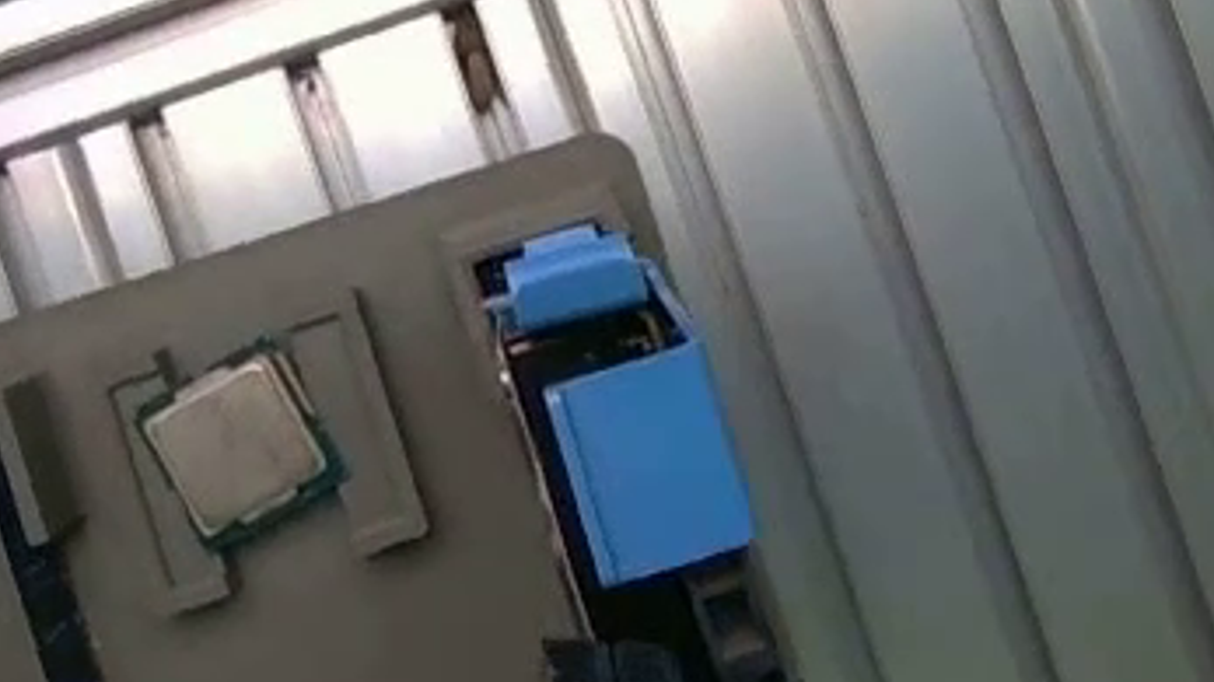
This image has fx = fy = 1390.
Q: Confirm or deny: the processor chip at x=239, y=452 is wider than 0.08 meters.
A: No.
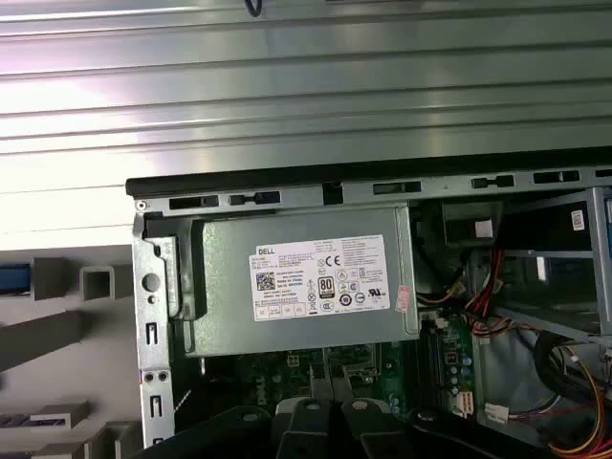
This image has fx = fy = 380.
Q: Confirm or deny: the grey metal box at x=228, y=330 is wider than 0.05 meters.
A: Yes.
